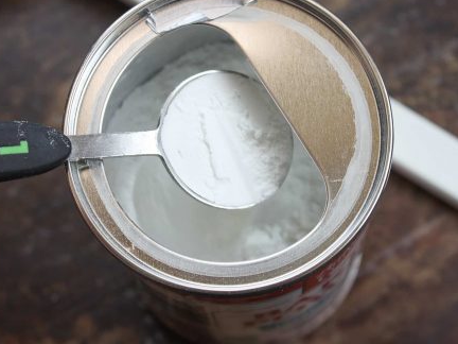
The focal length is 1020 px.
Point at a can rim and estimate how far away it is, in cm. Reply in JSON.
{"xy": [350, 227], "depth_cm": 22.7}
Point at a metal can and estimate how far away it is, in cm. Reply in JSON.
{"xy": [315, 117], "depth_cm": 23.4}
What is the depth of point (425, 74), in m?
0.330
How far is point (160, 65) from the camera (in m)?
0.261
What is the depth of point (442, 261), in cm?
31.6
